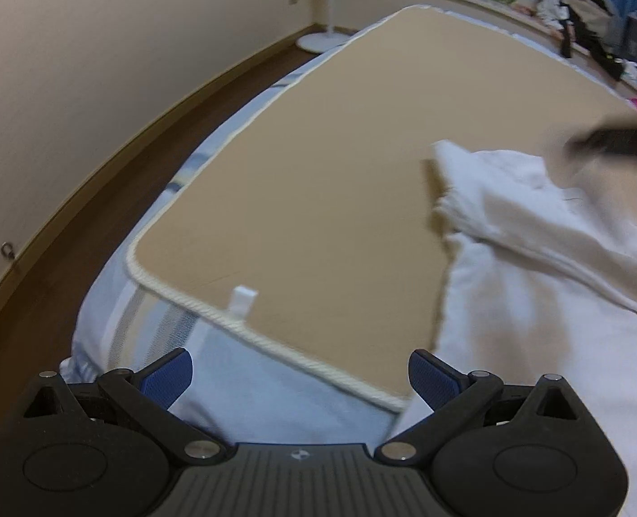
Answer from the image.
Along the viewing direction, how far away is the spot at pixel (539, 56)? Estimated at 38.0 inches.
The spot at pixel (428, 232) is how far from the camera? That's 16.4 inches.
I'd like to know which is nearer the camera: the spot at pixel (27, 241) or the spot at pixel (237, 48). the spot at pixel (27, 241)
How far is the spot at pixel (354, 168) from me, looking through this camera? 18.9 inches or so.
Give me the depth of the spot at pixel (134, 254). Roughly 15.4 inches from the viewpoint.
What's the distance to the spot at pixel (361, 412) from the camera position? It's roughly 11.8 inches from the lens.
